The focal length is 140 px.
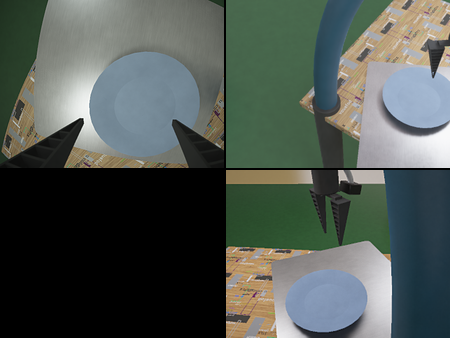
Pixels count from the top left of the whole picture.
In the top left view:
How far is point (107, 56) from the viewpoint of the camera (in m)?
0.282

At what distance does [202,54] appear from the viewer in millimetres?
257

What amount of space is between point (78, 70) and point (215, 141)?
40.2 cm

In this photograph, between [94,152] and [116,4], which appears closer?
[116,4]

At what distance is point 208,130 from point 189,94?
5.27 inches

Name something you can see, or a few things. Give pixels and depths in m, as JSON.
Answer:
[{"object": "plate", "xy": [143, 103], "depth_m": 0.287}]

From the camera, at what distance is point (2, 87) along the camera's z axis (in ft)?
3.887

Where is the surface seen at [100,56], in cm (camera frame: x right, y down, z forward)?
(-2.3, -5.6, 28.3)

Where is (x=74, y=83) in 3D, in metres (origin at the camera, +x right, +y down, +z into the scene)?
(-0.082, -0.002, 0.300)

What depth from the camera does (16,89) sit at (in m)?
1.164

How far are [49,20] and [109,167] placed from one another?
40.1 cm

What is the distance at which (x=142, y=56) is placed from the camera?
0.253 m

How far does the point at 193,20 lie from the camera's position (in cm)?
24.5

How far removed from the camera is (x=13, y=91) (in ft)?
3.841

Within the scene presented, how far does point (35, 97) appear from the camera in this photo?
1.050 feet

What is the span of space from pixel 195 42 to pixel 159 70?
0.105 m

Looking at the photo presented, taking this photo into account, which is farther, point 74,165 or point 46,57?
point 74,165
